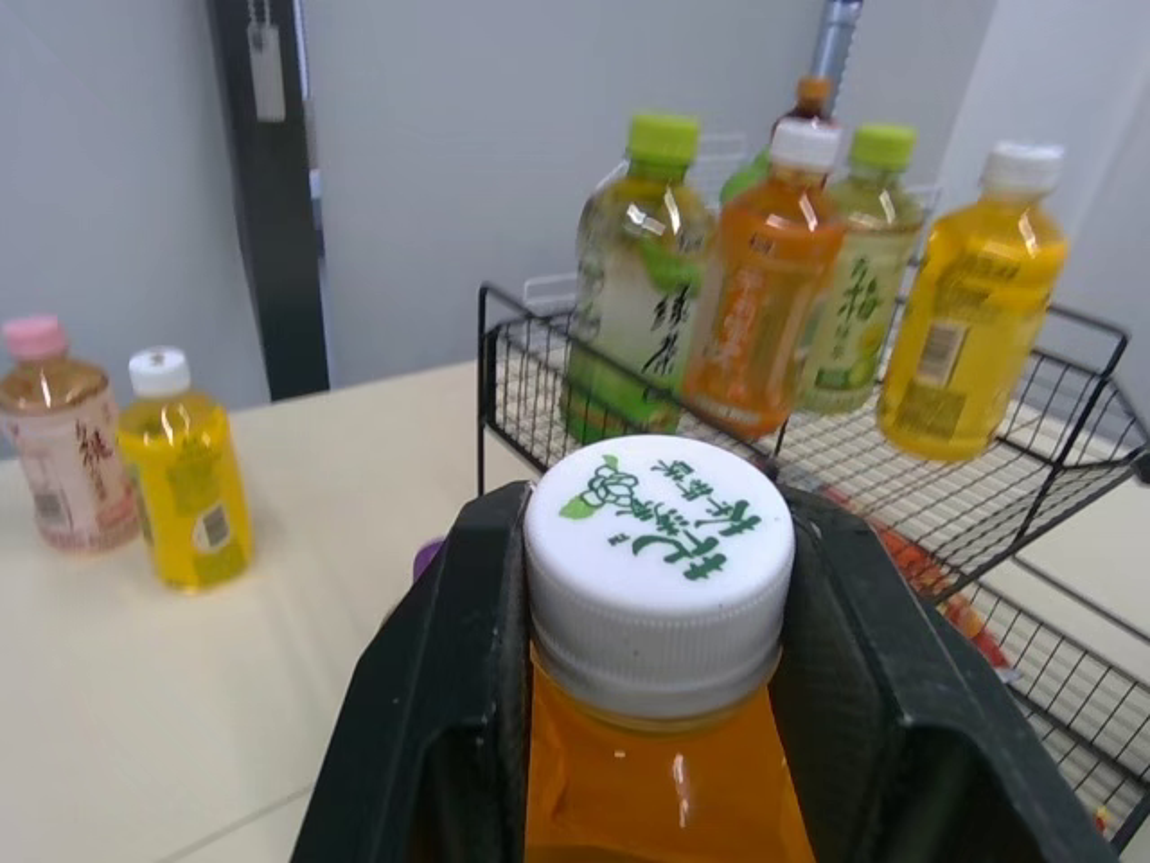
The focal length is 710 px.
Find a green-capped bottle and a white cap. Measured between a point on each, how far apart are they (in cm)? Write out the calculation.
Green-capped bottle: at (644, 225), depth ≈ 32.2 cm
White cap: at (660, 540), depth ≈ 7.8 cm
Gap in the image plane ≈ 10.8 cm
Depth gap = 32.2 - 7.8 = 24.4 cm
Total distance = √(gap in the image plane² + depth gap²) = √(10.8² + 24.4²) = 26.7 cm
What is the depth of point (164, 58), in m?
0.614
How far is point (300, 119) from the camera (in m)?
0.692
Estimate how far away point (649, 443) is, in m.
0.097
